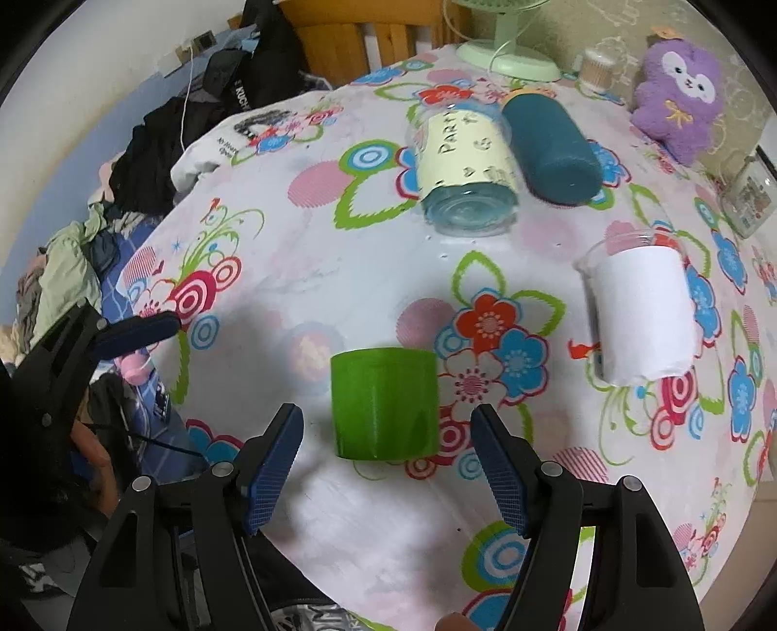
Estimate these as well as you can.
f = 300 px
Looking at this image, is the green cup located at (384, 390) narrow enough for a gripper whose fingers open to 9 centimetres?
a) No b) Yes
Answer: b)
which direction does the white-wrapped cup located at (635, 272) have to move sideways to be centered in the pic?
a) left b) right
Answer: a)
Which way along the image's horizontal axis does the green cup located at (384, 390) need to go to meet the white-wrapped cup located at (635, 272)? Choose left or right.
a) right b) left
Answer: a)
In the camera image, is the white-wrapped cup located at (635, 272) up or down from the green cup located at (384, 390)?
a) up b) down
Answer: a)
